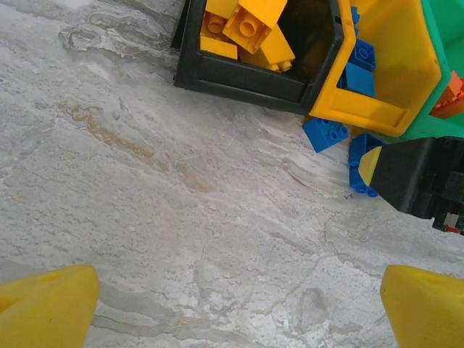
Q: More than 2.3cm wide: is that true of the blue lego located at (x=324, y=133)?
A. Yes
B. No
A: A. Yes
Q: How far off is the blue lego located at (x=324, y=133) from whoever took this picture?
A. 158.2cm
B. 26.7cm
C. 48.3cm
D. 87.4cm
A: B. 26.7cm
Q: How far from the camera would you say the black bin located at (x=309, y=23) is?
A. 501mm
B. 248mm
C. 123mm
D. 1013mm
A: B. 248mm
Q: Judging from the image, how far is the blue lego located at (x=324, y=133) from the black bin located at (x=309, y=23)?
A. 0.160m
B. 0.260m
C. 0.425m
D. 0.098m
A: D. 0.098m
